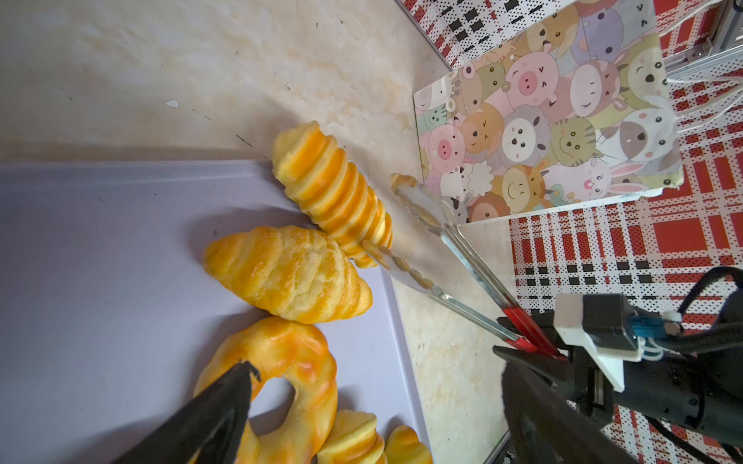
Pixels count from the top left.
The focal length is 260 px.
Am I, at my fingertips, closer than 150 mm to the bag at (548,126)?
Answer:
no
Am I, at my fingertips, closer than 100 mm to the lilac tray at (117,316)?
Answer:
no
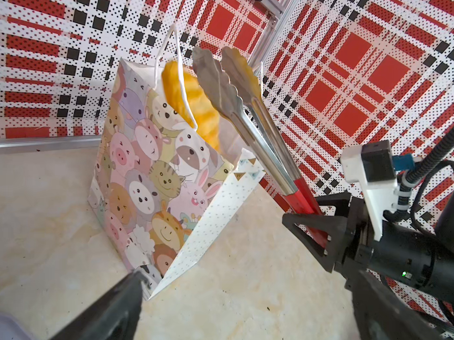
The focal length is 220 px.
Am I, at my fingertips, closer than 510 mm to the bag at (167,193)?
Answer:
yes
